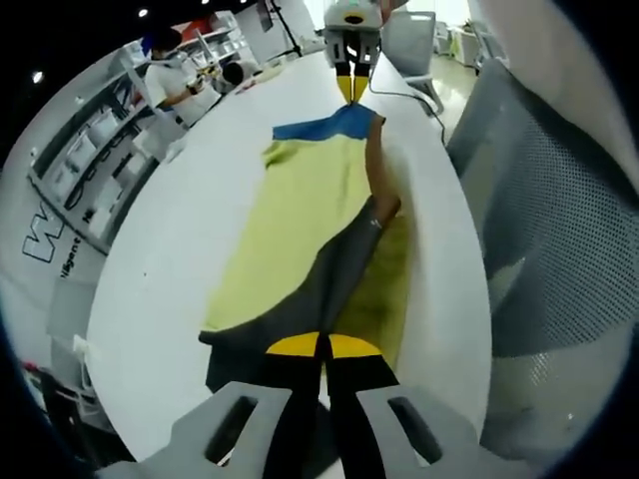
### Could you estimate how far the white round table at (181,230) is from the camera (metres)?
0.371 m

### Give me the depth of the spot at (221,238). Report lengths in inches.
12.0 in

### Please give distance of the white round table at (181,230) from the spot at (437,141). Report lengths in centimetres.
50.8 cm

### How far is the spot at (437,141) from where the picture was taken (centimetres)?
28.0 cm

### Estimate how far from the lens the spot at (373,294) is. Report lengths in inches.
7.5 in

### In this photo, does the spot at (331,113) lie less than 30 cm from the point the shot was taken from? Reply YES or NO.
NO

